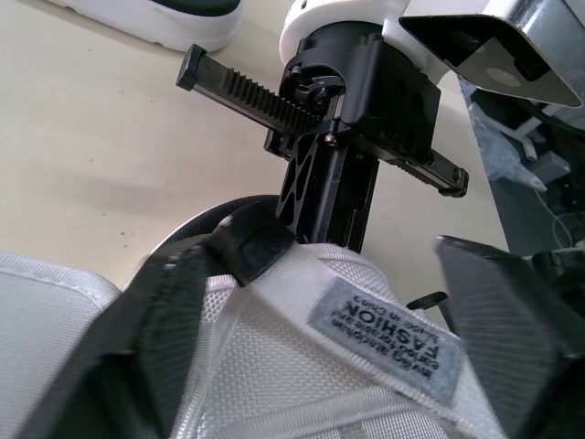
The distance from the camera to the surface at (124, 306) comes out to 65 mm.
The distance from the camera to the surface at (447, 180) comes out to 139 mm.
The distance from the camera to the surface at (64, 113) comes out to 159 mm.
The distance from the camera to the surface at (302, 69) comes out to 123 mm.
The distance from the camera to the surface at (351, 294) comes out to 98 mm.
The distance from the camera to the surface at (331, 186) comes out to 118 mm.
